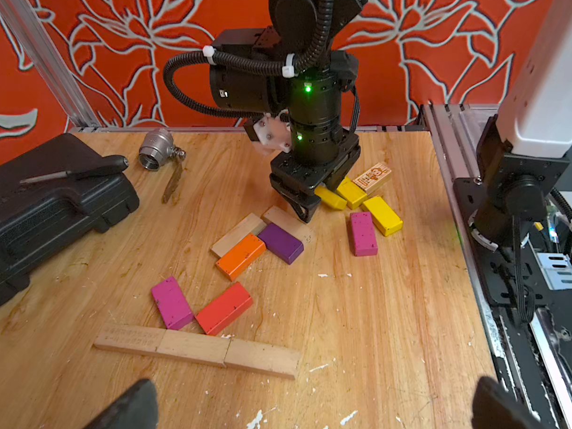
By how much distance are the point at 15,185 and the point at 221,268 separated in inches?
12.56

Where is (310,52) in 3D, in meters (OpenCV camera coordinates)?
(0.022, -0.129, 0.268)

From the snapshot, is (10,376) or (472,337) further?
(10,376)

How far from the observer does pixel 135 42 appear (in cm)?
63.5

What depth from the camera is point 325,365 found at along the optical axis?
33.2 centimetres

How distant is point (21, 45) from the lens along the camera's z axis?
0.629m

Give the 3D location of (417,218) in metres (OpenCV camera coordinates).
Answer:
(0.190, 0.006, 0.441)

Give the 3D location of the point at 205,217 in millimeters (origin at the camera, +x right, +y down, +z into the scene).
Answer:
(-118, 3, 493)

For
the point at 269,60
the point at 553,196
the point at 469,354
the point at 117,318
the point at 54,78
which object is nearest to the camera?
the point at 269,60

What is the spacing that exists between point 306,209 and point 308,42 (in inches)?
6.95

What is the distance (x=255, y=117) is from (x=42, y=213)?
1.017 feet

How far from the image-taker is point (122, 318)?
1.314ft

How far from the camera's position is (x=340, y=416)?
11.82 inches

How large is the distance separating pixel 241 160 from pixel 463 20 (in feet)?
1.453

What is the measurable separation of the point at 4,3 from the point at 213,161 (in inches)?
17.11

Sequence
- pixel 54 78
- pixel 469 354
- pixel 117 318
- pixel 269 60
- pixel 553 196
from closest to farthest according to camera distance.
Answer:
pixel 269 60, pixel 469 354, pixel 117 318, pixel 553 196, pixel 54 78

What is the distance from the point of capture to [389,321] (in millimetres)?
352

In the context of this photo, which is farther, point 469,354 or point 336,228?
point 336,228

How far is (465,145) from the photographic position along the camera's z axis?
21.06 inches

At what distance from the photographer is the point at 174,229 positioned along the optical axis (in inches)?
19.05

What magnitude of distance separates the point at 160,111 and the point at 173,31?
0.176 metres

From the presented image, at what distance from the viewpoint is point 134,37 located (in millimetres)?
629

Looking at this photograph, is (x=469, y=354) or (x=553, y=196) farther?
(x=553, y=196)
